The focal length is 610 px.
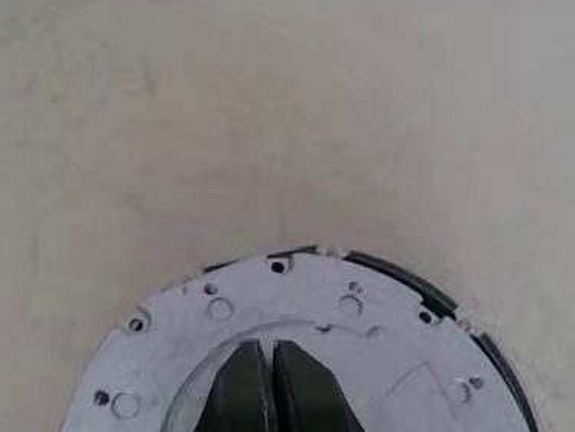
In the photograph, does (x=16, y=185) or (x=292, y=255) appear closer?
(x=292, y=255)

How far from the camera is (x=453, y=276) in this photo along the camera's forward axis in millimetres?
187

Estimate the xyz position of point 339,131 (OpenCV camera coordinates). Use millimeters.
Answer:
(17, -28, 208)

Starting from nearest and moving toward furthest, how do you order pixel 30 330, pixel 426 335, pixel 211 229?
pixel 426 335, pixel 30 330, pixel 211 229

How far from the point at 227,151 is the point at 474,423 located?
0.12 metres

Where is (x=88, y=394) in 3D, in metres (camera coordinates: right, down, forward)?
(-0.034, 0.031, 0.099)

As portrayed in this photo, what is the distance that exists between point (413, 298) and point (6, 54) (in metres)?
0.16

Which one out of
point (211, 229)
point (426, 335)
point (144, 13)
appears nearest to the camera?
point (426, 335)

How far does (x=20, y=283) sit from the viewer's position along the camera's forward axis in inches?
6.16

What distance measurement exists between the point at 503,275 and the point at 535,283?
0.40 inches

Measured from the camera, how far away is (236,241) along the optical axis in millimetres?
178

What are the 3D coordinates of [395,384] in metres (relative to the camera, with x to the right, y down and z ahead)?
(0.019, 0.029, 0.106)

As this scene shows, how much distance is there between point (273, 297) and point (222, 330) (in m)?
0.01

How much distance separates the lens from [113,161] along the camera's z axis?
0.18 metres

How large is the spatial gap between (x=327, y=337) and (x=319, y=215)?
83 millimetres

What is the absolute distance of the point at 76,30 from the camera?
0.21 meters

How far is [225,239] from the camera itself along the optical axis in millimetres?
178

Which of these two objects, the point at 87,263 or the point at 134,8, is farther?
the point at 134,8

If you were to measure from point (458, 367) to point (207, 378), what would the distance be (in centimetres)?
4.5

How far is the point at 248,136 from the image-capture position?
0.20m

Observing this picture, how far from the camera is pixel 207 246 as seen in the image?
175 mm

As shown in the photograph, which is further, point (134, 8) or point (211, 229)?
point (134, 8)

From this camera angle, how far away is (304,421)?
74mm
